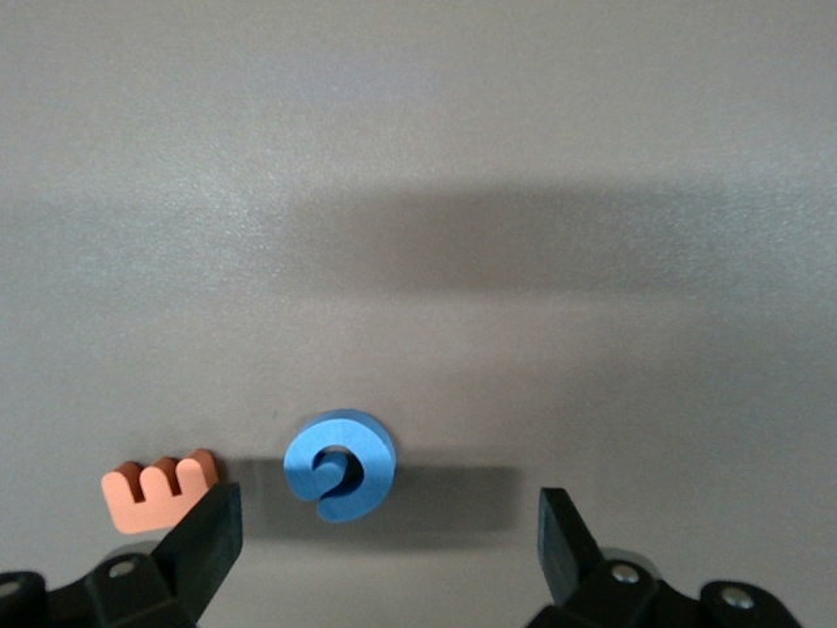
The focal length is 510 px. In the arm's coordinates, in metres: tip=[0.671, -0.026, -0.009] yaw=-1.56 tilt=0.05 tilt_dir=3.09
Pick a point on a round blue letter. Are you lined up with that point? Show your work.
Round blue letter: at (341, 466)
Spot straight below the gripper: (390, 511)
Offset right in the picture ~ -0.014 m
Offset up in the picture ~ 0.020 m
Picture right, in the arm's axes = (cos(yaw), sin(yaw)) = (cos(-1.56), sin(-1.56)) = (0.011, -1.000)
Picture up, in the arm's axes = (-sin(yaw), cos(yaw)) = (1.000, 0.011)
Move = offset right * picture right + offset up * picture up = -0.014 * (0.011, -1.000) + 0.020 * (1.000, 0.011) = (0.020, 0.014) m
Target = tip + move = (0.671, -0.026) + (0.020, 0.014) = (0.691, -0.012) m
Length of the move = sqrt(0.020**2 + 0.014**2) = 0.024 m
Lined up (within 0.02 m)? 0.024 >= 0.02, so no
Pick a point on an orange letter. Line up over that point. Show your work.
Orange letter: at (160, 488)
Spot straight below the gripper: (390, 511)
Offset right in the picture ~ -0.069 m
Offset up in the picture ~ 0.014 m
Picture right, in the arm's axes = (cos(yaw), sin(yaw)) = (cos(-1.56), sin(-1.56)) = (0.011, -1.000)
Picture up, in the arm's axes = (-sin(yaw), cos(yaw)) = (1.000, 0.011)
Move = offset right * picture right + offset up * picture up = -0.069 * (0.011, -1.000) + 0.014 * (1.000, 0.011) = (0.013, 0.069) m
Target = tip + move = (0.671, -0.026) + (0.013, 0.069) = (0.684, 0.043) m
Length of the move = sqrt(0.013**2 + 0.069**2) = 0.070 m
Lined up to begin with (within 0.02 m)? 0.070 >= 0.02, so no
